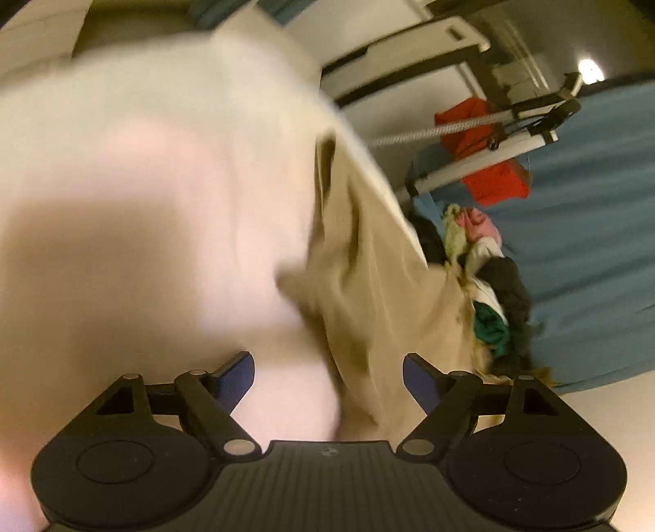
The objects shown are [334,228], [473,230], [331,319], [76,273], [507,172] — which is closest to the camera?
[76,273]

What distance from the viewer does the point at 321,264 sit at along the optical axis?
0.656 ft

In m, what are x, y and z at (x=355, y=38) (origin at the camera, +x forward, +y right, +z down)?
(1.011, 0.102, -1.077)

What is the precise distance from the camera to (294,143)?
212 mm

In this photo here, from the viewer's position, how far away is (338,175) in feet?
0.771

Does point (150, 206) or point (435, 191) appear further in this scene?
point (435, 191)

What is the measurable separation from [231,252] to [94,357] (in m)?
0.089

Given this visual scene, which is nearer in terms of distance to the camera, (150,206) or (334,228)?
(150,206)

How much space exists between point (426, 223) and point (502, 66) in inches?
34.52

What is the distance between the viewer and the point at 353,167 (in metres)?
0.257

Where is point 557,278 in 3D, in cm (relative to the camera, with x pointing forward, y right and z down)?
(121.6, 112.1, -2.6)

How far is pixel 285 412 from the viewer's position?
160 mm

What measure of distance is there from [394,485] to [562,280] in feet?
5.329

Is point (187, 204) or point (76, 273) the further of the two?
point (187, 204)

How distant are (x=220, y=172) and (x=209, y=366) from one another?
0.105 m

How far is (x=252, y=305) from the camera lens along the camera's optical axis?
159 millimetres

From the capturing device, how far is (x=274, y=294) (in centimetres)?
17.3

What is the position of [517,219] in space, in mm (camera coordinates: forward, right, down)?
(1167, 833, -292)

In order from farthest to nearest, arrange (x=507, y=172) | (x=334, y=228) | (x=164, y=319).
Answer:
(x=507, y=172) → (x=334, y=228) → (x=164, y=319)

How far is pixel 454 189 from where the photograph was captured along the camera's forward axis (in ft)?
3.811

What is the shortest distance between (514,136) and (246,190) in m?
0.774

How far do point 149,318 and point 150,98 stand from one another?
132 millimetres

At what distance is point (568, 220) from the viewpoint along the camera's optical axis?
1051mm
